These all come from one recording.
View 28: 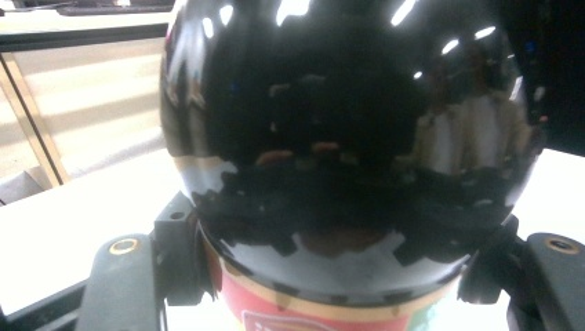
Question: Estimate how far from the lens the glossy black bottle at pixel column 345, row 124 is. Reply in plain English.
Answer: Relative to the camera, the glossy black bottle at pixel column 345, row 124 sits at a depth of 4.5 centimeters.

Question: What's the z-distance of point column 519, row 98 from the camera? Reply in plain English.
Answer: From the look of it, point column 519, row 98 is 4.8 centimeters from the camera.

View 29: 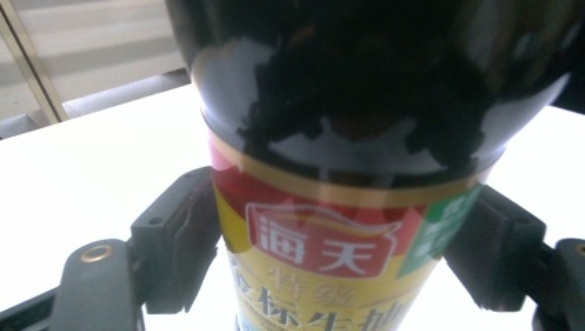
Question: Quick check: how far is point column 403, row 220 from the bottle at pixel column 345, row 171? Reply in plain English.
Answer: The distance separating point column 403, row 220 and the bottle at pixel column 345, row 171 is roughly 1.3 centimeters.

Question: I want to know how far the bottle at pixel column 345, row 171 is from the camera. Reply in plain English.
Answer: The range from the camera to the bottle at pixel column 345, row 171 is 4.0 centimeters.

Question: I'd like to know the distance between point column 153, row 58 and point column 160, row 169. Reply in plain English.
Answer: The estimated distance from point column 160, row 169 to point column 153, row 58 is 136.2 centimeters.

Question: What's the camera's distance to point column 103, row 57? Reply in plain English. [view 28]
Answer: From the lens, point column 103, row 57 is about 119.6 centimeters away.

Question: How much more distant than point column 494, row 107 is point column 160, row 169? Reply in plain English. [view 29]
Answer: Relative to point column 494, row 107, point column 160, row 169 is further back by 20.4 centimeters.

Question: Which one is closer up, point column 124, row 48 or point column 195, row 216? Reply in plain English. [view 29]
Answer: Of point column 124, row 48 and point column 195, row 216, nearest the camera position is point column 195, row 216.

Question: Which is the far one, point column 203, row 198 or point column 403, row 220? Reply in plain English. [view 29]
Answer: Ranking point column 203, row 198 and point column 403, row 220 by depth, the farther comes out as point column 203, row 198.

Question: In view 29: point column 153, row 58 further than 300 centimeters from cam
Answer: No.

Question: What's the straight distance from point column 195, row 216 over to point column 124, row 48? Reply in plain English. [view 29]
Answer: In the real scene, point column 195, row 216 and point column 124, row 48 are separated by 147.3 centimeters, point to point.

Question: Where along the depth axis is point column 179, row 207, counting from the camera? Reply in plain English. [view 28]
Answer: The camera sees point column 179, row 207 at a depth of 7.8 centimeters.

